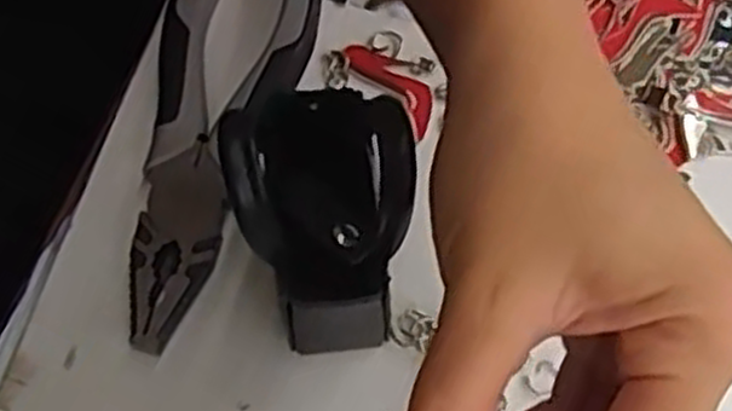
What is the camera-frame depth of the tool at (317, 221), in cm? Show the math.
Edges: (317, 90), (317, 355)
Physical size across the line of sight ≈ 8.2 cm
Size in the image = 355 − 90 = 265 px
Focal length ≈ 930 px
Depth = focal length × physical size / size in the image = 930 × 8.2 / 265 = 28.8 cm
